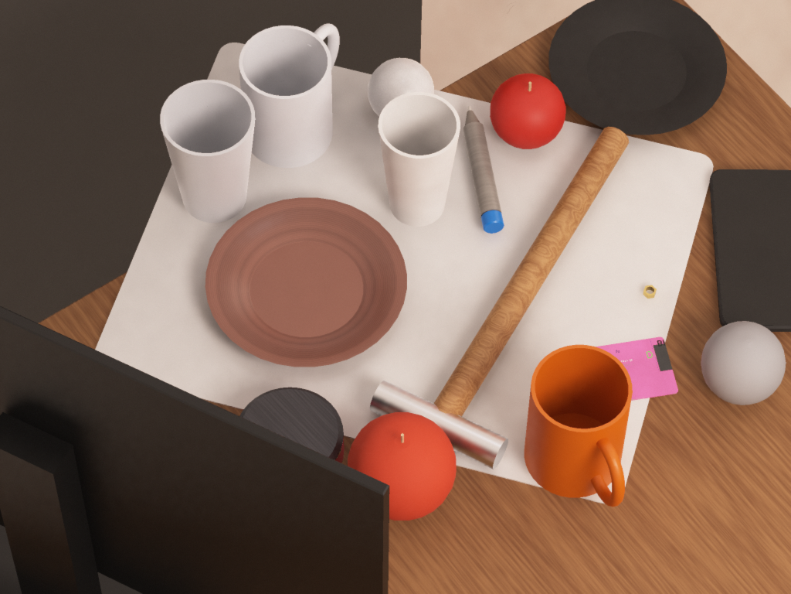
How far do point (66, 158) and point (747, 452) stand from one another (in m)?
0.872

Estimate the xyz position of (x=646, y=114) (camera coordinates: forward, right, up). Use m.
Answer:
(2.234, 0.215, 0.157)

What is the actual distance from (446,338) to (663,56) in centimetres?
34.5

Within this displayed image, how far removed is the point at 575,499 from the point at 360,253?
11.07 inches

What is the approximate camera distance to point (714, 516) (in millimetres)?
2037

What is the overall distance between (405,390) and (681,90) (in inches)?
15.51

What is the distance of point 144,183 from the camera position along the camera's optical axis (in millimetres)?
2754

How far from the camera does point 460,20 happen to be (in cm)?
326.1

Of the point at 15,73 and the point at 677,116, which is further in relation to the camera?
the point at 15,73

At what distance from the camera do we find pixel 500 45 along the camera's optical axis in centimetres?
324.1

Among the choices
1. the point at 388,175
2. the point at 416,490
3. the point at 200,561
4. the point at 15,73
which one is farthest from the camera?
the point at 15,73

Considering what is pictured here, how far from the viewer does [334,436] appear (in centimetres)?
203.0

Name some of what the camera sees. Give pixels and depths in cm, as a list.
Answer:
- plate (306, 282): 214.3 cm
- hammer (507, 315): 210.3 cm

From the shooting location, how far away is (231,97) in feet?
6.973

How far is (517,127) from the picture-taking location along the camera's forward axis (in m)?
2.181

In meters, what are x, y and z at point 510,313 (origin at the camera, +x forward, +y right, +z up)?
(2.105, 0.093, -0.013)

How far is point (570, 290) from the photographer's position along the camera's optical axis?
214.6 cm

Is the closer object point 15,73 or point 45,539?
point 45,539
